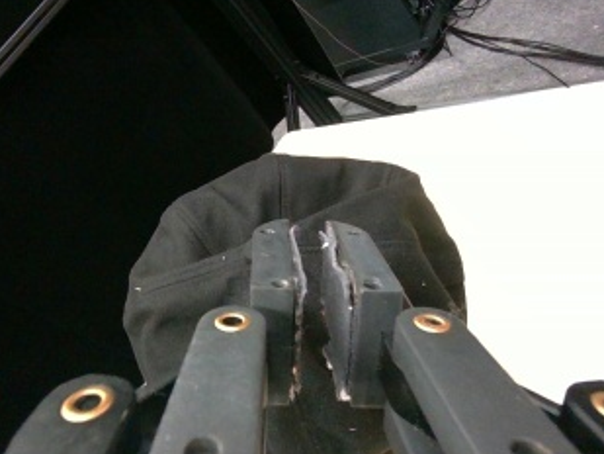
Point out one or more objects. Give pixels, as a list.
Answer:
- cap [198, 251]

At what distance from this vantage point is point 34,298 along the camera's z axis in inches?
43.64

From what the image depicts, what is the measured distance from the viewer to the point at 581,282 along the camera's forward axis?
0.364m

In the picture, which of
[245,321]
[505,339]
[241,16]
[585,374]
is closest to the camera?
[245,321]

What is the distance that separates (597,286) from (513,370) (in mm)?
94

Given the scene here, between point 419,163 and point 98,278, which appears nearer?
point 419,163

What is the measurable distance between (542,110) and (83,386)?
532 millimetres

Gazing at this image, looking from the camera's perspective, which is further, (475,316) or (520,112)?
(520,112)

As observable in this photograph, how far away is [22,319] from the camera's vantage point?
1.091 metres

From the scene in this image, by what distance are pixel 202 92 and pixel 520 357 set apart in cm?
133.3

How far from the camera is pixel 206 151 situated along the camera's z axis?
4.838ft

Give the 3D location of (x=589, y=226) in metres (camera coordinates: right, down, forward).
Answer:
(0.246, -0.001, 0.385)

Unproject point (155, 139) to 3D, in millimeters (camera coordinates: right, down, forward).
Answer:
(-471, -279, 1329)

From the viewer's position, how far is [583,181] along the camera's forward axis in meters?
0.410

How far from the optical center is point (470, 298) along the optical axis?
409 mm

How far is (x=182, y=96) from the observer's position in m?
1.386

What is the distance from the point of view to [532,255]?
39.8 cm

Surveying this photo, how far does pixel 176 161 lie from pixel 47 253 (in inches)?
19.32
